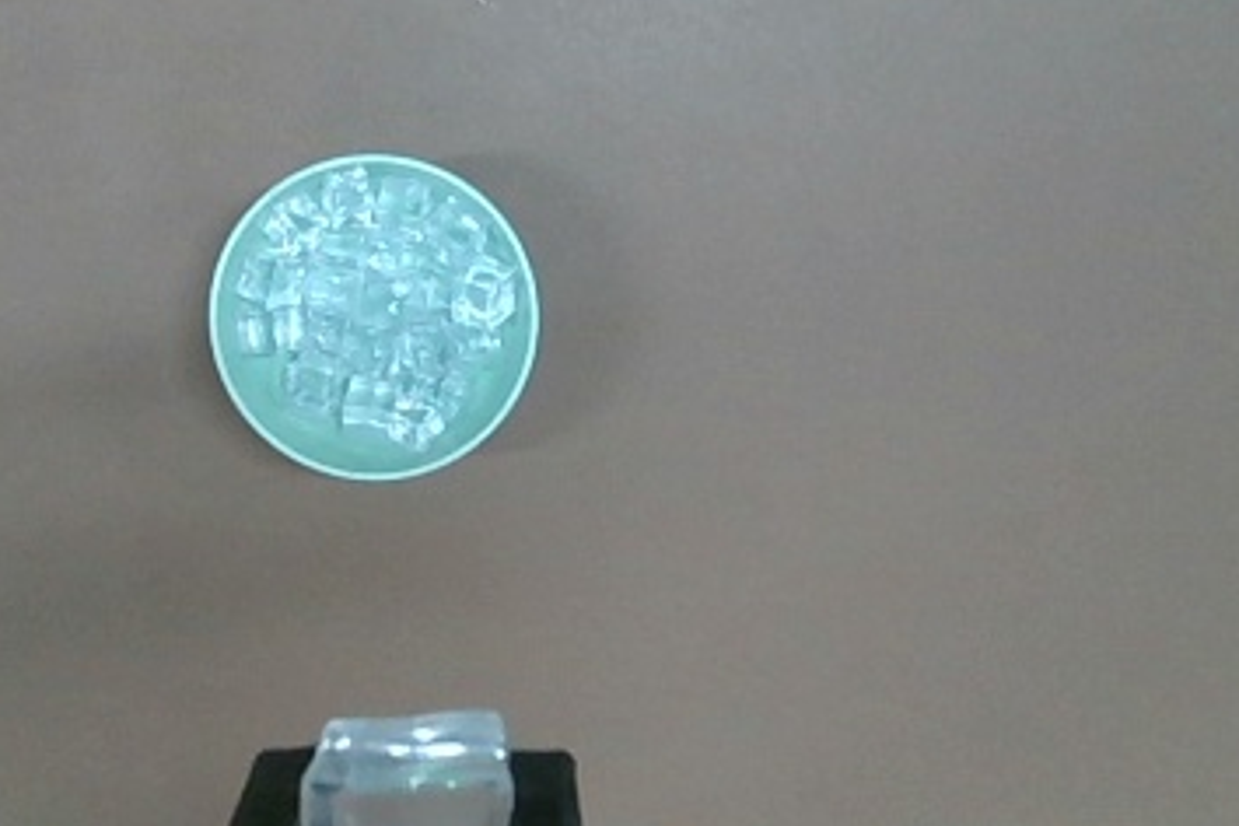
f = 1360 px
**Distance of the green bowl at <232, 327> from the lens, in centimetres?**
Approx. 56.6 centimetres.

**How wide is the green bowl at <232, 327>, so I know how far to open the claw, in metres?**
Approx. 0.137 metres.

